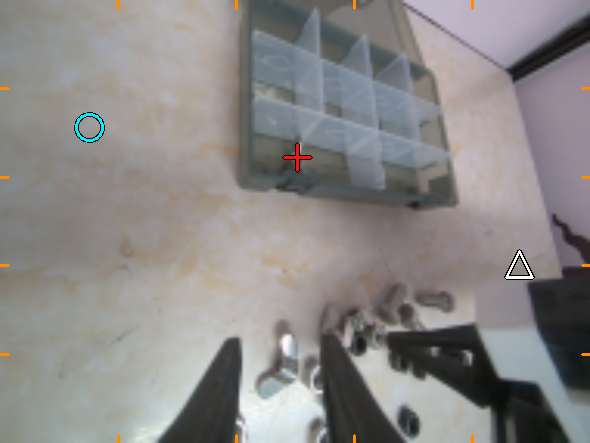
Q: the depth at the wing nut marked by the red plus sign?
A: Around 10.7 inches
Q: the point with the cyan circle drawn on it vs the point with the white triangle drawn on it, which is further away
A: The point with the white triangle drawn on it
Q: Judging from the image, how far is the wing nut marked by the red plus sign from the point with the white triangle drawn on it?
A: Around 19.5 inches
